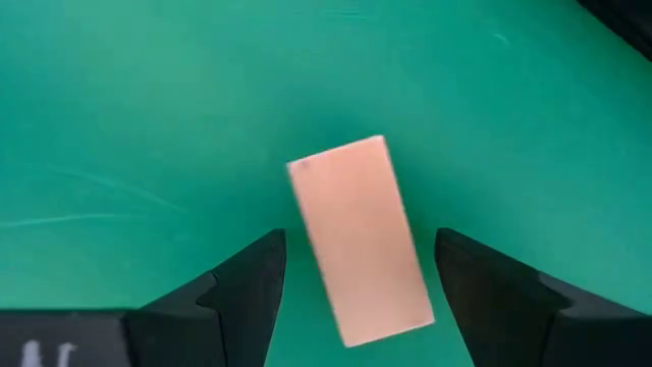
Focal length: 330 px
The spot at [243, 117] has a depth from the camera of 12 cm.
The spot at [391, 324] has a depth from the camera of 11 cm.
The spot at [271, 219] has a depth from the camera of 12 cm.
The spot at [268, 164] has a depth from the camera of 12 cm.
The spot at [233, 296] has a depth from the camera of 6 cm.
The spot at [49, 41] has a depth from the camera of 11 cm.
